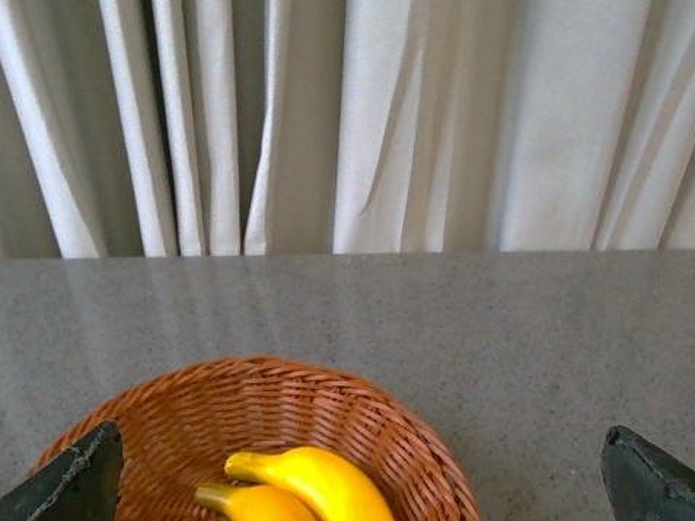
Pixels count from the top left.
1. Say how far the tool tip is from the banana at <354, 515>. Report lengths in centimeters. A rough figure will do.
Roughly 22 cm.
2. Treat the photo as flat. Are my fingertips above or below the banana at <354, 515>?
Above.
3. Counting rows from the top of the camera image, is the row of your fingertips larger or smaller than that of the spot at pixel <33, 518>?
Smaller.
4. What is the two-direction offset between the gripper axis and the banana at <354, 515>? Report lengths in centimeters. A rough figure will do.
Right 1 cm and down 17 cm.
